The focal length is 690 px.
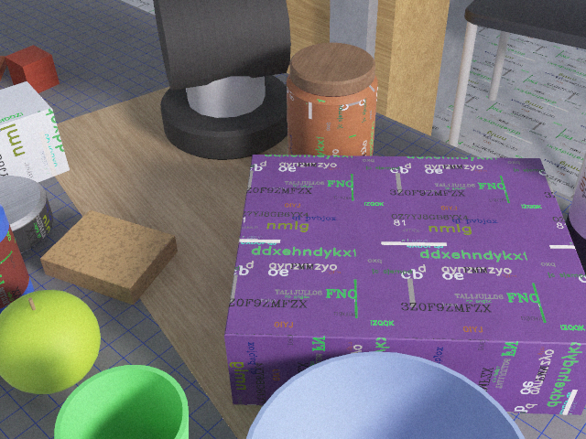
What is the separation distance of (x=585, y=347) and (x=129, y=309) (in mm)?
341

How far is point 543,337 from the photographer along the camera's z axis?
43.0 centimetres

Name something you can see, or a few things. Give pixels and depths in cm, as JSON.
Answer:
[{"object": "box", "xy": [408, 274], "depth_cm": 47.3}, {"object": "jar", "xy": [331, 101], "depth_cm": 59.0}, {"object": "cube", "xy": [33, 68], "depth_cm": 80.1}]

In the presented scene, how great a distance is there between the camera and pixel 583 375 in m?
0.446

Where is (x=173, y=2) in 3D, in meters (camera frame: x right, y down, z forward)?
(-0.109, -0.199, 0.627)

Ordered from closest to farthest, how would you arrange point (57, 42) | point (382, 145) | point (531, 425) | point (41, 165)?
point (531, 425)
point (41, 165)
point (382, 145)
point (57, 42)

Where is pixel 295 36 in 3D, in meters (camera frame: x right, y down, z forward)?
(0.007, -0.531, 1.986)

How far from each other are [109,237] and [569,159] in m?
1.789

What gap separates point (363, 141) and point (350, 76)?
2.66 inches

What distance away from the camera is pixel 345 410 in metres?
0.447

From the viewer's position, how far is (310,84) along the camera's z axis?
1.924 feet

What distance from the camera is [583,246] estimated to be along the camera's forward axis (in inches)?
21.97

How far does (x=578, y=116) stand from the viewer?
224.8 centimetres

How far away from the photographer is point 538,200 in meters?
0.532

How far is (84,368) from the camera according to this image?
18.82 inches

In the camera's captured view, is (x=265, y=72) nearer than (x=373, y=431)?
No

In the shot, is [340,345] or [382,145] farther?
[382,145]

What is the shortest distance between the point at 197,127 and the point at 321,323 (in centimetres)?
32.1
